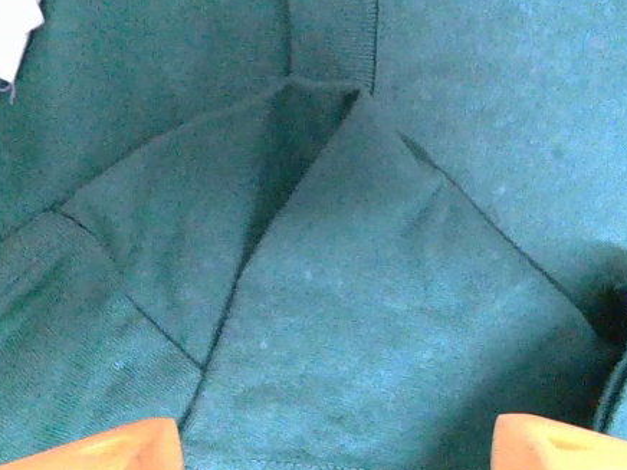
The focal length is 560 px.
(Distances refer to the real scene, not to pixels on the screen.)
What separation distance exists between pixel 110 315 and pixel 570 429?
10.7 centimetres

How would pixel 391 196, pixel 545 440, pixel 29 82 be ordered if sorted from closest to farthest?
1. pixel 545 440
2. pixel 29 82
3. pixel 391 196

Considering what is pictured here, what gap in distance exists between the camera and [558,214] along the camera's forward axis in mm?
172

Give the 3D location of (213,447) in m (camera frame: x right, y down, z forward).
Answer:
(-0.026, 0.057, 0.149)

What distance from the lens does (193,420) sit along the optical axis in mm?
147

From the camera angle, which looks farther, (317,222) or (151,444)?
(317,222)

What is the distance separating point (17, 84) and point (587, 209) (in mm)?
164

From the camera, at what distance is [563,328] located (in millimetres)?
169

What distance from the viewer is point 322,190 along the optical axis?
15.2cm

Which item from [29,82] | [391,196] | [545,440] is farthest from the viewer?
[391,196]

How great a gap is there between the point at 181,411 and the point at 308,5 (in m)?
0.112

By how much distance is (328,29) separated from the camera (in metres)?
0.150

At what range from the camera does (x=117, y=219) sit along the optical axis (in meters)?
0.139

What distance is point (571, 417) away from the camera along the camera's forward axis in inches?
6.47

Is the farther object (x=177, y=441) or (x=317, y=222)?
(x=317, y=222)

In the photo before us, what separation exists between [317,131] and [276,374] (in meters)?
0.066

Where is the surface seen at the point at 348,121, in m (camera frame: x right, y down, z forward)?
(0.010, -0.031, 0.151)

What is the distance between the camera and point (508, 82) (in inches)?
6.49

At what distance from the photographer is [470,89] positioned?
0.162 meters

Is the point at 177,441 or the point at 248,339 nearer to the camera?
the point at 177,441

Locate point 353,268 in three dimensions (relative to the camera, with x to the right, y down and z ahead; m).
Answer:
(0.011, 0.009, 0.156)

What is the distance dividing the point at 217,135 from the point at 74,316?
0.188 ft

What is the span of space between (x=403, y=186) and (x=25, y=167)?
0.318 feet
